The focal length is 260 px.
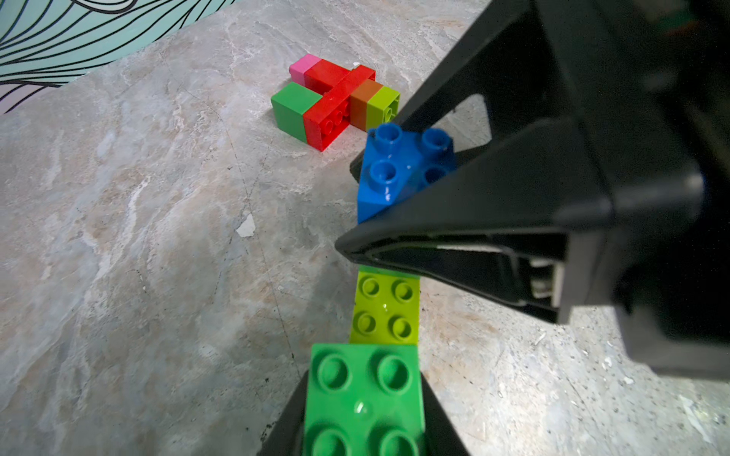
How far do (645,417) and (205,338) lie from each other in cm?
27.6

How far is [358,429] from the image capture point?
0.214ft

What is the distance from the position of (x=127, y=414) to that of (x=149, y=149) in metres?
0.22

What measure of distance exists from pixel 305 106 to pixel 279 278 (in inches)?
5.89

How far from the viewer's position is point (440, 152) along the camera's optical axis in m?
0.09

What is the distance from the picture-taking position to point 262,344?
16.9 cm

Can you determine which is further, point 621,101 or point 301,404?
point 301,404

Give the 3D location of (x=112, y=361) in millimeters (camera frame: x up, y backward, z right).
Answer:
(-77, -163, -158)

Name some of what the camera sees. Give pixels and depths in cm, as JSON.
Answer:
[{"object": "lime brick", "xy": [384, 308], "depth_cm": 10.7}, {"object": "green brick", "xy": [362, 398], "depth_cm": 6.8}]

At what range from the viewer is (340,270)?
19.3 centimetres

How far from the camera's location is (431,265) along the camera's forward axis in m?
0.10

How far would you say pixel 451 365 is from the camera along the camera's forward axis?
0.536 feet

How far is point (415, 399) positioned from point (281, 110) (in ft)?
0.82

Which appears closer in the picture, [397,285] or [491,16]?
[491,16]

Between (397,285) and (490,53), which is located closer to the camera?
(490,53)

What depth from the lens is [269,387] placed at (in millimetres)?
157

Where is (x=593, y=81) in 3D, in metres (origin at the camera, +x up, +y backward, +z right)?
(0.028, -0.051, 0.046)

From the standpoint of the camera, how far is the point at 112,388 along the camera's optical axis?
6.15 inches
